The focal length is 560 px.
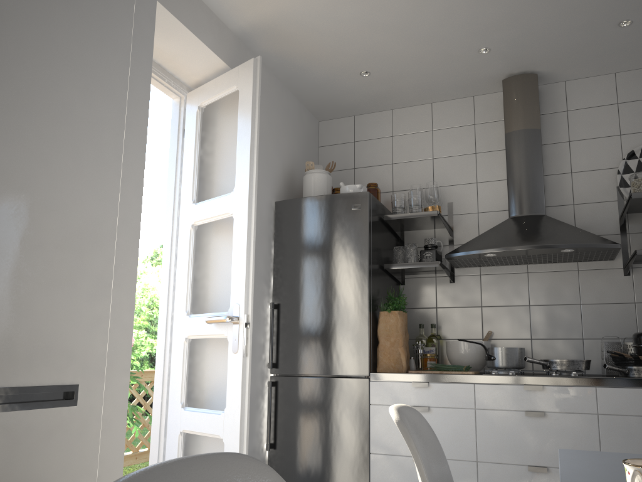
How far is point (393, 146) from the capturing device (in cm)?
371

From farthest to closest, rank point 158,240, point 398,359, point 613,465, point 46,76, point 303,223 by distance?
point 158,240, point 303,223, point 398,359, point 613,465, point 46,76

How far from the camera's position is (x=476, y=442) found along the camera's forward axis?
2.60 meters

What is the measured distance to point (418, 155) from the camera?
3.63m

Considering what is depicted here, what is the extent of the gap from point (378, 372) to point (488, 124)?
5.71 feet

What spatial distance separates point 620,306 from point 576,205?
0.62 m

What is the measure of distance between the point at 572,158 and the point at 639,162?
0.35m

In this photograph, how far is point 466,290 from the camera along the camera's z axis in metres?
3.37

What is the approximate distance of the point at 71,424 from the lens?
1.17 metres

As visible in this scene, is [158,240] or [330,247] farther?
[158,240]

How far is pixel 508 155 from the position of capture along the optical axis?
3206mm

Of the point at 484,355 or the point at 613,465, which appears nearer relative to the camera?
the point at 613,465

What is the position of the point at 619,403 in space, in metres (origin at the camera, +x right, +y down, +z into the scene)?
(1.29, 0.61, 2.40)

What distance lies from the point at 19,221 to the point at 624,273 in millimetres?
3000

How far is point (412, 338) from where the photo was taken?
3443 mm

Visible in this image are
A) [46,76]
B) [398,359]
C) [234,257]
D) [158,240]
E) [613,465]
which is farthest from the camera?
[158,240]

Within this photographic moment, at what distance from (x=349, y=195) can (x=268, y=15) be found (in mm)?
995

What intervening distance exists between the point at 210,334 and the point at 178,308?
11.9 inches

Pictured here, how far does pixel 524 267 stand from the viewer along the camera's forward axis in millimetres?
3263

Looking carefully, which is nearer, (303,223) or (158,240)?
(303,223)

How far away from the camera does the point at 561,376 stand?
2.51 metres

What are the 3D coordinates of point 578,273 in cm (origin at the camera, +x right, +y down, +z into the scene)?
(146, 6, 315)

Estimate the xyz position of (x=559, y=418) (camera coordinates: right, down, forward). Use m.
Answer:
(1.06, 0.69, 2.47)
